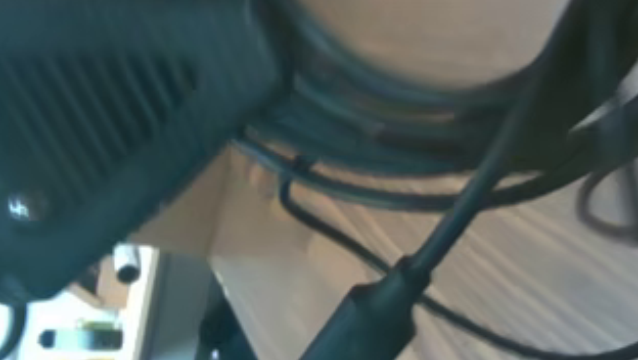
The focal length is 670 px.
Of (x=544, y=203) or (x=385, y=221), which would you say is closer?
(x=544, y=203)

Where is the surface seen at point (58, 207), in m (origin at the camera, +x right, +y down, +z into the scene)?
(-0.049, 0.005, 0.130)

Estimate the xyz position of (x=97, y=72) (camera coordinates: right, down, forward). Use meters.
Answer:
(-0.038, -0.018, 0.118)

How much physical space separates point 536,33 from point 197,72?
273 millimetres

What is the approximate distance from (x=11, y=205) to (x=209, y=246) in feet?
2.662

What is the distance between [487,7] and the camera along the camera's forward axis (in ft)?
1.274

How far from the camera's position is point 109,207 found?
128 mm

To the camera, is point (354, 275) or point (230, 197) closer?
point (354, 275)

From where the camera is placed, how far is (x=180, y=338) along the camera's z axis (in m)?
2.265

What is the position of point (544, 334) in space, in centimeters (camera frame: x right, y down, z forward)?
(10.8, 7.4, 30.6)

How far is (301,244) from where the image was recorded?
0.612 meters

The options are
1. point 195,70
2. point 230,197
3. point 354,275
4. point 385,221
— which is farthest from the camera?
point 230,197

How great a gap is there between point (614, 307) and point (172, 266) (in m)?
1.979

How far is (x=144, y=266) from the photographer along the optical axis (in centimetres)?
207.0

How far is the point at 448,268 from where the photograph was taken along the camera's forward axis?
38.7 centimetres

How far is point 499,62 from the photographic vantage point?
370 millimetres

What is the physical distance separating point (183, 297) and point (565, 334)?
201.7 centimetres

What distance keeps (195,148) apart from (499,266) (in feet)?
0.852

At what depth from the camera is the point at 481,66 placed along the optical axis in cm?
38.6

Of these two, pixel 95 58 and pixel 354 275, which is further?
pixel 354 275

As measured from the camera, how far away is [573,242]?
0.297m

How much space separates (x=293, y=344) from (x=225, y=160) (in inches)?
14.23

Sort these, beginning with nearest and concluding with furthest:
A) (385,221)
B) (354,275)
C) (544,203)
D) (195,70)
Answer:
(195,70)
(544,203)
(385,221)
(354,275)
